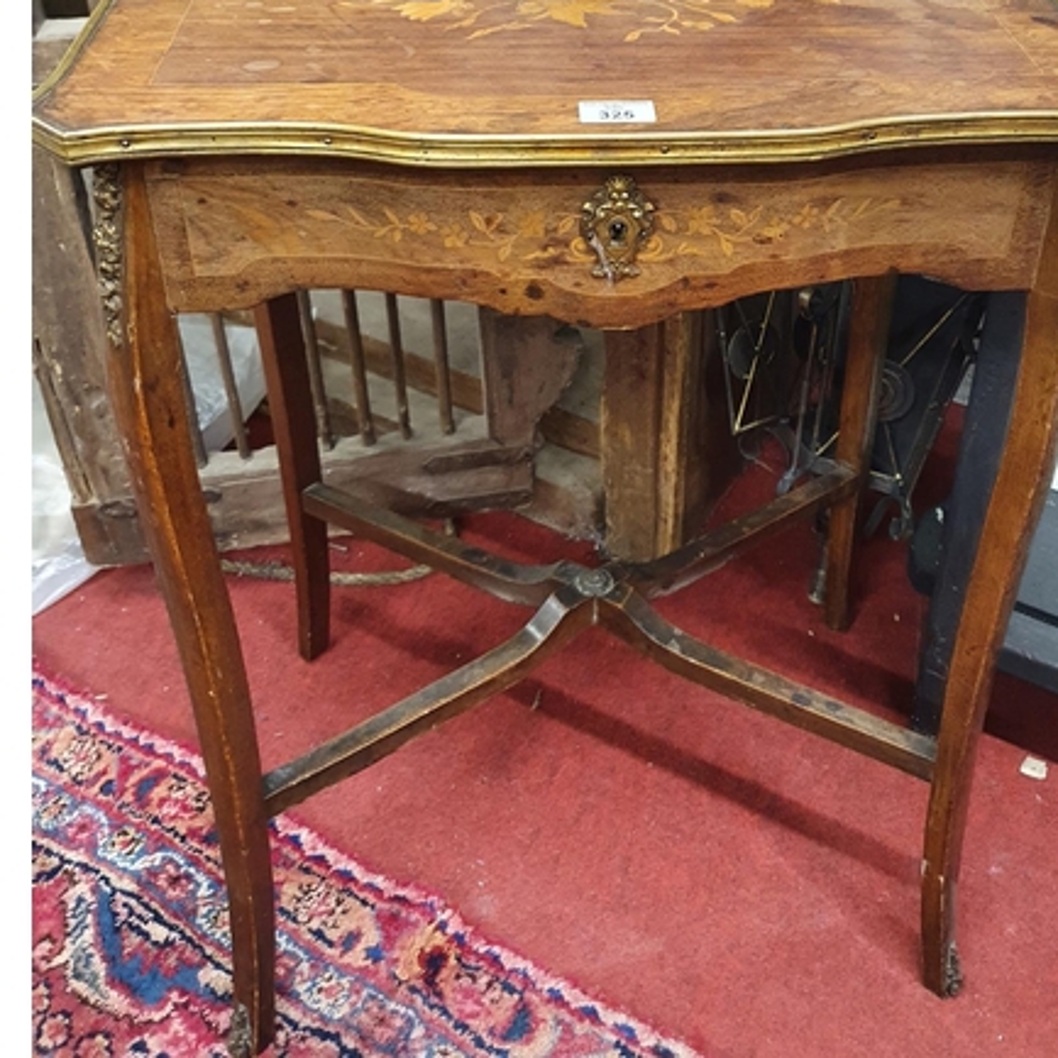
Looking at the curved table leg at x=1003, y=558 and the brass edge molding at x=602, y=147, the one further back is the curved table leg.
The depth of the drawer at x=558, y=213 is 39.6in.
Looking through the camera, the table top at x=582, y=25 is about 42.6in away.
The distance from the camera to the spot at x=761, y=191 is 39.7in.
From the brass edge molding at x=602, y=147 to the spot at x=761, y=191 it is 3.8in.
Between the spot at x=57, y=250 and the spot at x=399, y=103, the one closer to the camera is the spot at x=399, y=103.
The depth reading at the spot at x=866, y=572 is 66.4in.
